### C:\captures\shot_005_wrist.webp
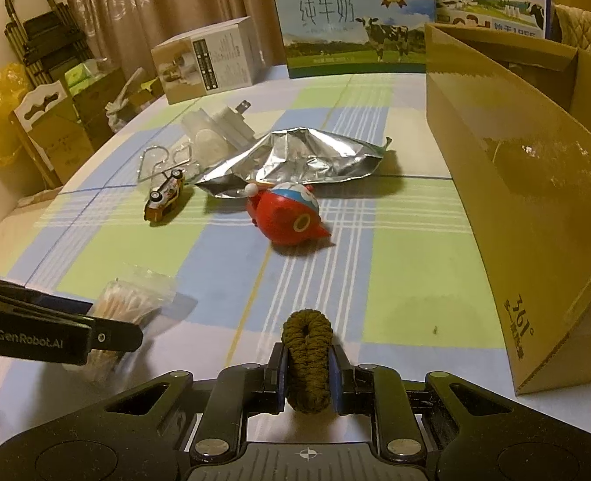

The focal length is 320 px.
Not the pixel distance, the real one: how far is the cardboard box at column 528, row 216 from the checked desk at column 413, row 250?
approx. 0.101 meters
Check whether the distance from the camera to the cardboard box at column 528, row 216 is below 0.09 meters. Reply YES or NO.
NO
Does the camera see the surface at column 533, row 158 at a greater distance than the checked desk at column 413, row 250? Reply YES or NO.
NO
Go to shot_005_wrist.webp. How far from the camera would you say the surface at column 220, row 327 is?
approx. 0.202 meters
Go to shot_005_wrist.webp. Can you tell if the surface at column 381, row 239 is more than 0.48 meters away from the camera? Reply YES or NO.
NO
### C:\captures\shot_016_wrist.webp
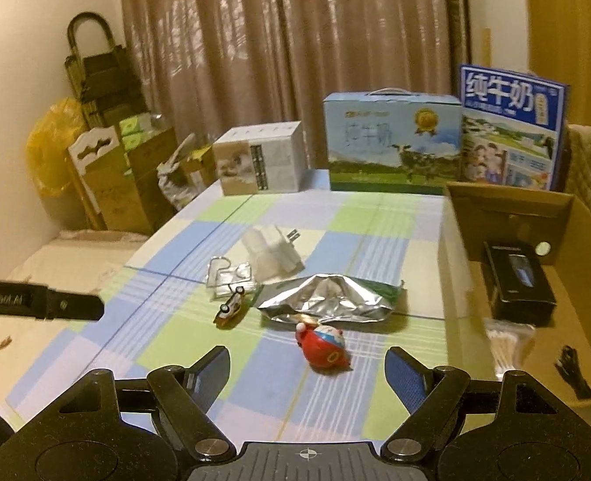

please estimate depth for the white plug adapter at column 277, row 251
approx. 0.459 meters
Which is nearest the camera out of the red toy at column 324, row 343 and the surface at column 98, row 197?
the red toy at column 324, row 343
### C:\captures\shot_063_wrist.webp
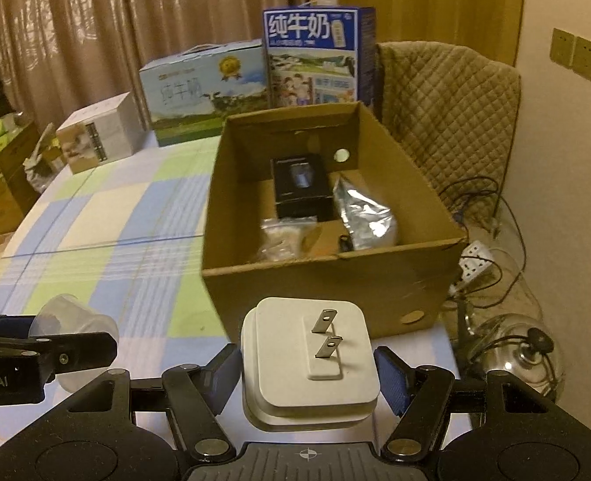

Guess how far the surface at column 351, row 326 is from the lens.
approx. 0.137 meters
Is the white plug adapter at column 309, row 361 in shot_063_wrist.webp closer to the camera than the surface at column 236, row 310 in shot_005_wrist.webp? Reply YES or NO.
YES
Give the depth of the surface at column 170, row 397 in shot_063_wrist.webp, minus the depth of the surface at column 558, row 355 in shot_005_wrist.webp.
-0.026 meters
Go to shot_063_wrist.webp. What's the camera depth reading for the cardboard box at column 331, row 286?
approx. 0.257 meters
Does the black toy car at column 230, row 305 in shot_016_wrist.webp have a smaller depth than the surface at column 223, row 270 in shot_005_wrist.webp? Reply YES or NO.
NO
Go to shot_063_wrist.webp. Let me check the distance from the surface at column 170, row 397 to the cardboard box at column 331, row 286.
approx. 0.193 meters
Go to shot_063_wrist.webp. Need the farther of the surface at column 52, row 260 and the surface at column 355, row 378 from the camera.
the surface at column 52, row 260
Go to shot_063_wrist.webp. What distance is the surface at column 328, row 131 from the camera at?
approx. 0.509 meters
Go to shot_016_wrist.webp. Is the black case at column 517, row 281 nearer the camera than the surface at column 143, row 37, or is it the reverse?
the black case at column 517, row 281
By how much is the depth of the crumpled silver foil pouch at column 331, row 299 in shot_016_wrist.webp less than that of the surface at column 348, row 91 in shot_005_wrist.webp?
0.082 meters
